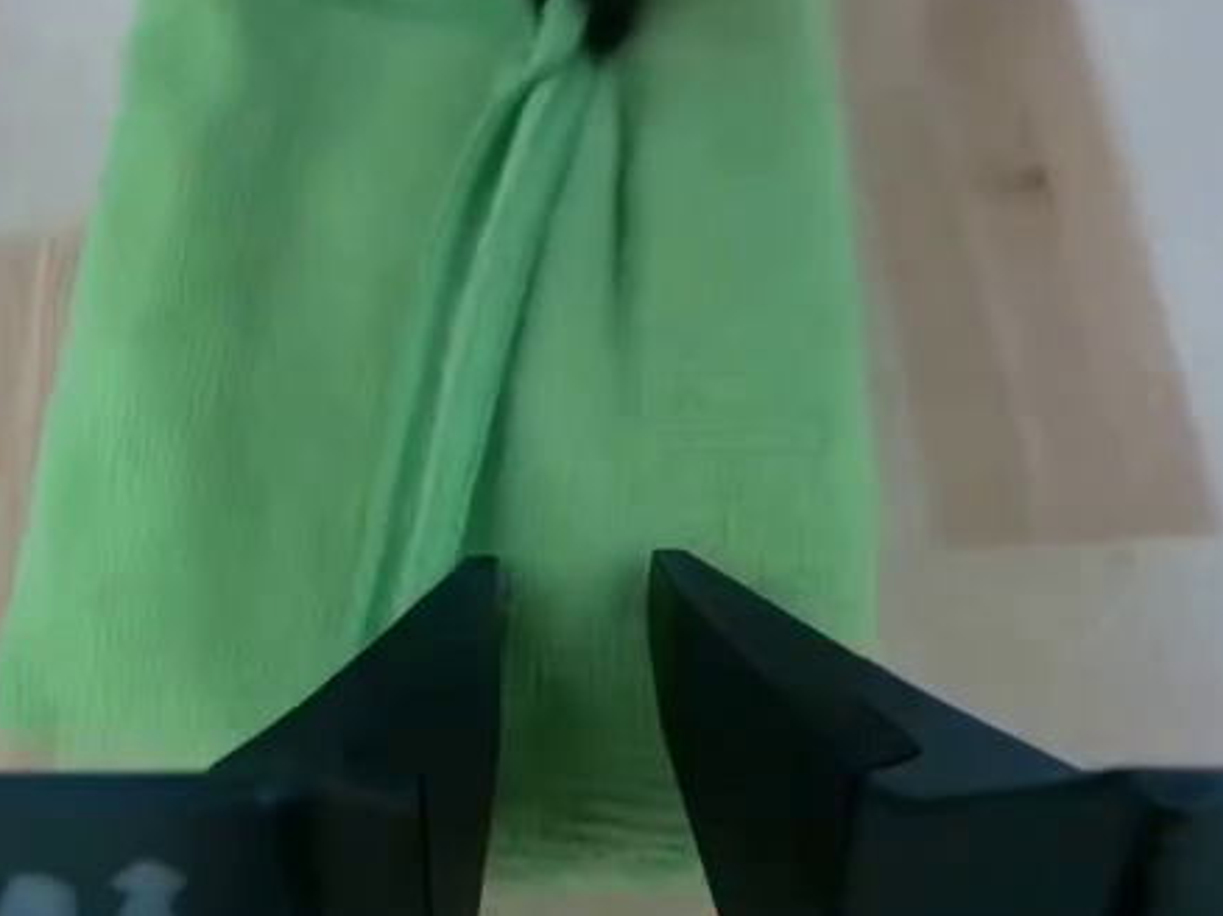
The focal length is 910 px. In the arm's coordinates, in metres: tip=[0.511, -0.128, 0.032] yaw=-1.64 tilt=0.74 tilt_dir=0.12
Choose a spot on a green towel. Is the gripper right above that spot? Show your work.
Green towel: at (436, 289)
Spot straight below the gripper: (585, 634)
Offset right in the picture ≈ -0.020 m
Offset up in the picture ≈ 0.051 m
Picture right, in the arm's axes = (cos(yaw), sin(yaw)) = (cos(-1.64), sin(-1.64)) = (-0.069, -0.998)
Picture up, in the arm's axes = (-sin(yaw), cos(yaw)) = (0.998, -0.069)
Move = offset right · picture right + offset up · picture up = -0.020 · (-0.069, -0.998) + 0.051 · (0.998, -0.069) = (0.052, 0.016) m
New position = tip + move = (0.511, -0.128) + (0.052, 0.016) = (0.563, -0.112) m
Length of the move = √(0.052² + 0.016²) = 0.054 m
Lined up (within 0.02 m)? 0.054 ≥ 0.02, so no
